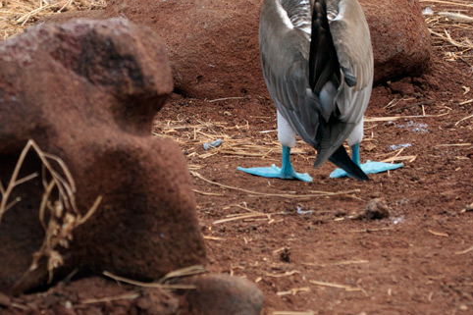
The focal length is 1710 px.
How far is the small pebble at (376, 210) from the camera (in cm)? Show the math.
Endpoints: (363, 214), (389, 214)
True size ≈ 9.0 cm
Size in the image = 389 − 363 = 26 px
Distance = focal length × true size ÷ size in the image = 1710 × 9.0 ÷ 26 = 591.9 cm
